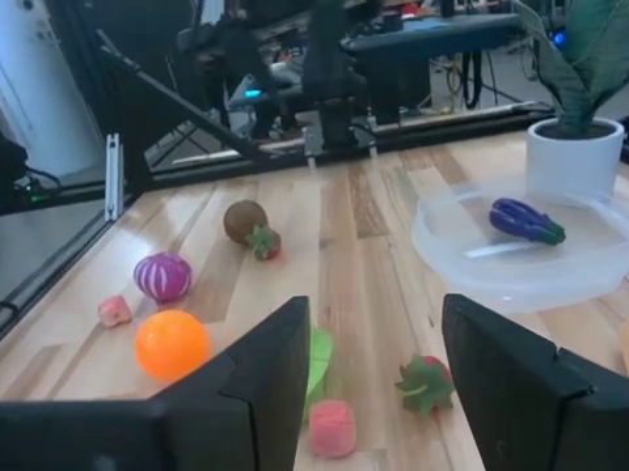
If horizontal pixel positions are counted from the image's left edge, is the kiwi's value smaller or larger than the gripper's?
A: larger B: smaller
B
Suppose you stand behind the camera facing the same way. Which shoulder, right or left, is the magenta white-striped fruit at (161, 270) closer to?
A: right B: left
B
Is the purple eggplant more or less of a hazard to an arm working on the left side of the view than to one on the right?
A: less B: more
A
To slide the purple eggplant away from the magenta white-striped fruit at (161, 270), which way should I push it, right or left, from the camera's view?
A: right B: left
A
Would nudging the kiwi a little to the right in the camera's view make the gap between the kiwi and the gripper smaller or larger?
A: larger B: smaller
B
